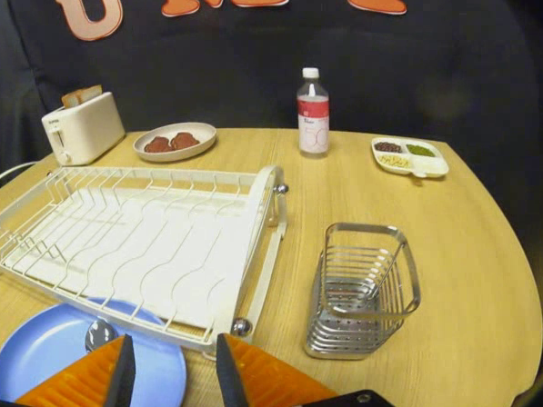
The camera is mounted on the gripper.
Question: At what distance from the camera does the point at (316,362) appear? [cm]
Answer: 22.3cm

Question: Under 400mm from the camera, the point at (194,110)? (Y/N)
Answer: N

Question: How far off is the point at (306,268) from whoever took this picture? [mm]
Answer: 319mm

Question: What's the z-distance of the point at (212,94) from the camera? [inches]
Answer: 29.4in

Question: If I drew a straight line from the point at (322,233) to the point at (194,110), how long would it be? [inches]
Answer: 23.8in

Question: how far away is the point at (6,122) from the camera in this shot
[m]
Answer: 0.701m

